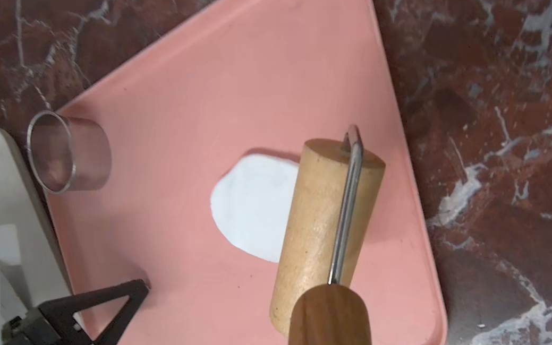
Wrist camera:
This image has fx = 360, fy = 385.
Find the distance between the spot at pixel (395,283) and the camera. I'd estimate 229 mm.
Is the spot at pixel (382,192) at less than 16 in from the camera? Yes
